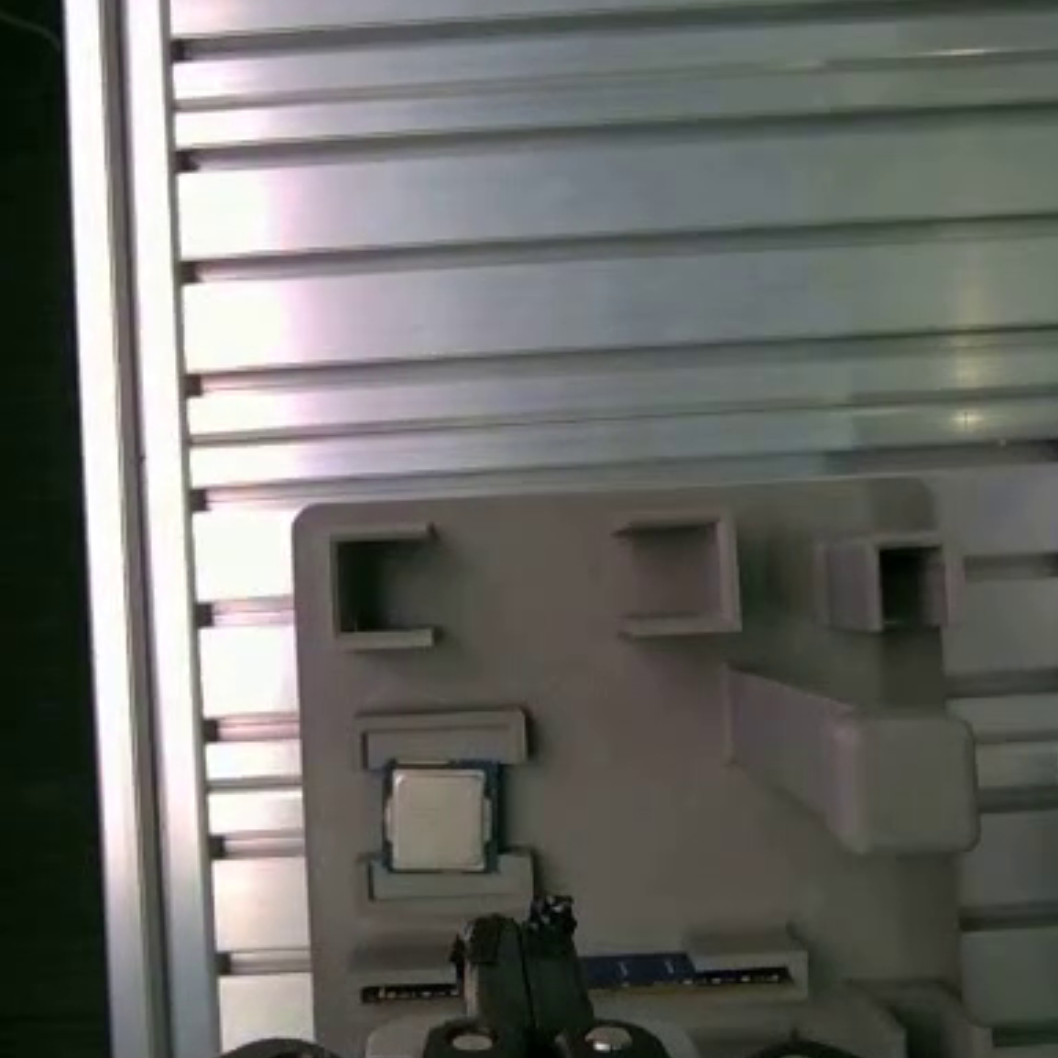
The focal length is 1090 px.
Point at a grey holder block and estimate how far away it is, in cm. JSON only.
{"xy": [886, 776], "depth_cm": 22.8}
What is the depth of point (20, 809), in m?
1.234
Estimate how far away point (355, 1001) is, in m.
0.343
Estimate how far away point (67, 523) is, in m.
1.241
